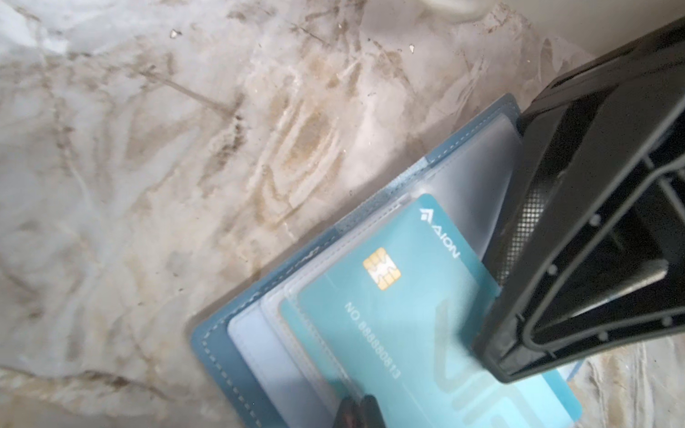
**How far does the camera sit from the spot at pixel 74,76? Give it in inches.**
4.4 inches

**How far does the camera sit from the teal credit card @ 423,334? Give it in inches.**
3.6 inches

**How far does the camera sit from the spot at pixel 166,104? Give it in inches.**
4.6 inches

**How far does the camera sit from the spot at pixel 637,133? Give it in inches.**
2.8 inches

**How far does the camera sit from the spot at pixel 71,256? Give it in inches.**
3.8 inches

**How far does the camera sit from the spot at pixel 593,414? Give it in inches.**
4.9 inches

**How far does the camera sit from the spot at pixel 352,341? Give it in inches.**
3.6 inches

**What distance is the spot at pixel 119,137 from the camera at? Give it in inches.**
4.3 inches

